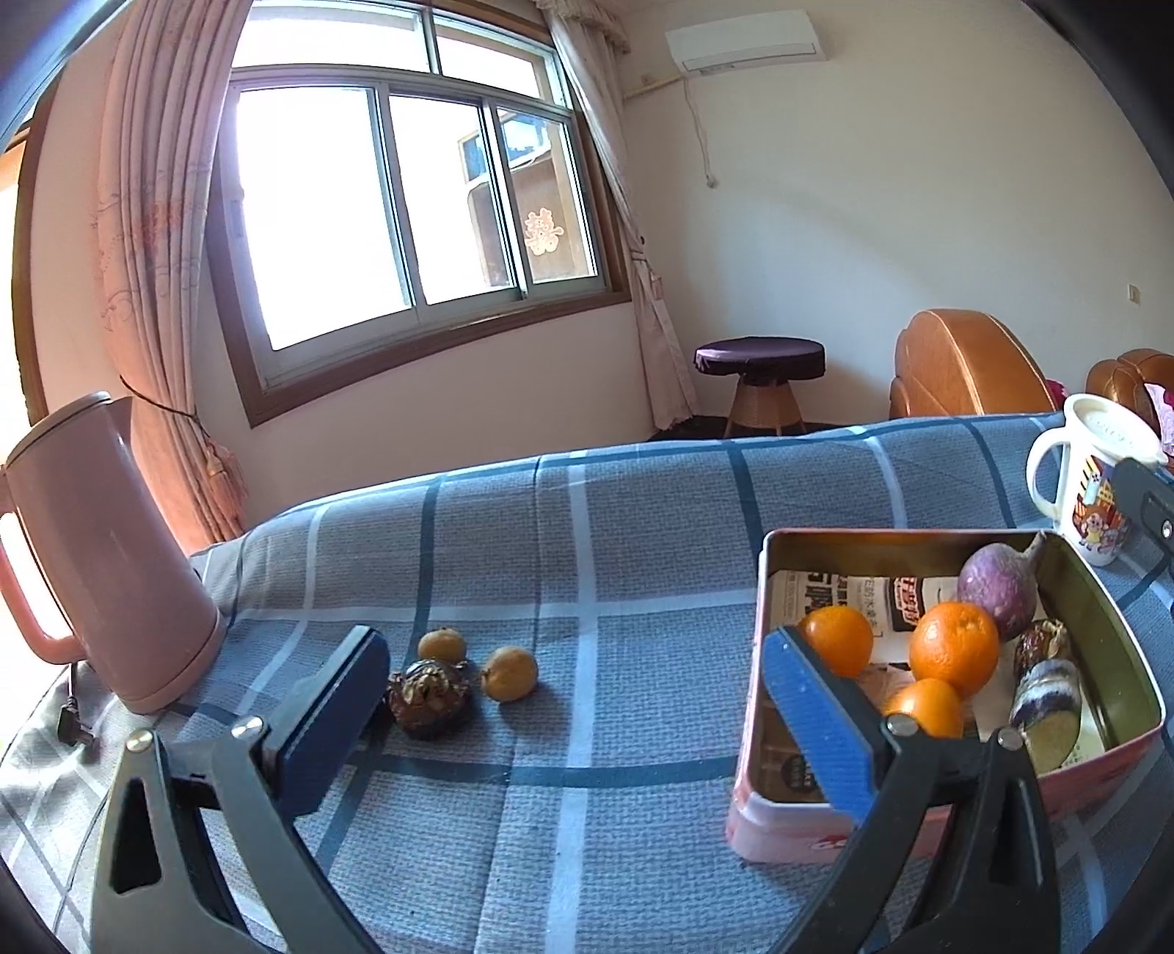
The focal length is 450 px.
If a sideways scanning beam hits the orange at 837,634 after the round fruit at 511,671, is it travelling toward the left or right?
right
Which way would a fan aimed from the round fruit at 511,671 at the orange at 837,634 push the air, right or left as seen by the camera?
right
